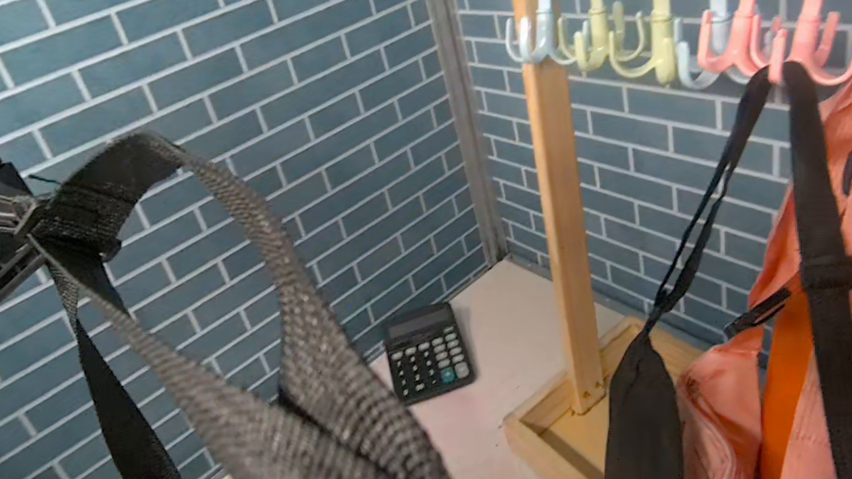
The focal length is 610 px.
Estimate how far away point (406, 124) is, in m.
0.979
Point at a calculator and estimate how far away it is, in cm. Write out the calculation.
Position in the image: (423, 338)
Edge pixels: (410, 309), (438, 394)
Span in the image = √((438 - 410)² + (394 - 309)²) = 89 px
Real span ≈ 13.8 cm
Distance from the camera = focal length · real span / span in the image = 610 · 13.8 / 89 = 94.6 cm
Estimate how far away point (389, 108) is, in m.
0.955
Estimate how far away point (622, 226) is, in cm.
88.0
